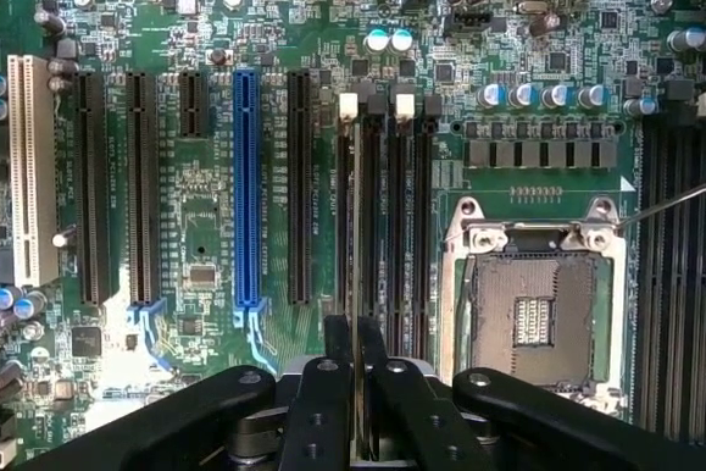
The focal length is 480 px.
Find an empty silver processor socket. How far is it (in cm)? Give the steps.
Position in the image: (533, 311)
Opposite edges: (442, 288), (625, 292)
Apparent span = sqrt((625 - 442)^2 + (292 - 288)^2) = 183 px
True span ≈ 7.6 cm
Depth = focal length * true span / apparent span = 480 * 7.6 / 183 = 19.9 cm
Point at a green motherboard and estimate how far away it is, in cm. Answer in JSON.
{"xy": [205, 239], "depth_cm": 19.3}
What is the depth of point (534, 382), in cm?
19.6
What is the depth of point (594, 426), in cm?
8.3
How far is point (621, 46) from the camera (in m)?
0.192
